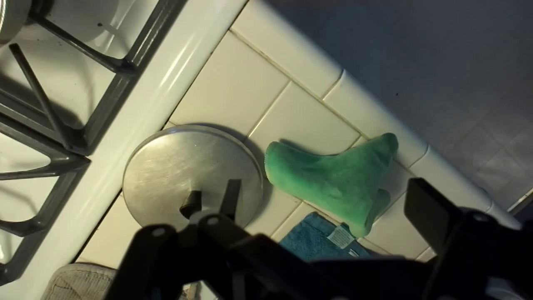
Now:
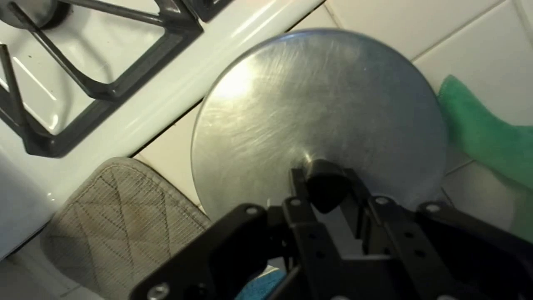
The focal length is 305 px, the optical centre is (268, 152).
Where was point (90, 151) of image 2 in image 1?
[40, 266]
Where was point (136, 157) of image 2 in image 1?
[78, 260]
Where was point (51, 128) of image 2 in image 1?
[1, 260]
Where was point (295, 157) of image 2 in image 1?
hidden
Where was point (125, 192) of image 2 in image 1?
[79, 288]
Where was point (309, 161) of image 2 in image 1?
hidden
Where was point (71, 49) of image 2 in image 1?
out of view
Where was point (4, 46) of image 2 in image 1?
out of view
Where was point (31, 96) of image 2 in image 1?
out of view
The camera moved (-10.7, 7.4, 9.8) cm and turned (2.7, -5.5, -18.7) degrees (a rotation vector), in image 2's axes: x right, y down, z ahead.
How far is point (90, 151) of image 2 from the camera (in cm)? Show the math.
Match in image 1: (40, 266)
Lens distortion: small
With the camera's turn undone = (40, 266) rotated by (-2.7, 5.5, 18.7) degrees = (55, 203)
Disparity in y = 203 − 151 = 52 px
Pixels from centre = 203 − 152 = 51 px
Depth = (focal length × move down − pixels from centre × move ahead) / disparity = (305 × 7.4 − 51 × 9.8) / 52 = (2257 − 499.8) / 52 = 1757.2 / 52 = 33.8 cm
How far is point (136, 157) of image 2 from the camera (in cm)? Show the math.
Match in image 1: (78, 260)
Lens distortion: small
With the camera's turn undone = (78, 260) rotated by (-2.7, 5.5, 18.7) degrees = (89, 210)
Disparity in y = 210 − 157 = 53 px
Pixels from centre = 210 − 152 = 58 px
Depth = (focal length × move down − pixels from centre × move ahead) / disparity = (305 × 7.4 − 58 × 9.8) / 53 = (2257 − 568.4) / 53 = 1688.6 / 53 = 31.9 cm
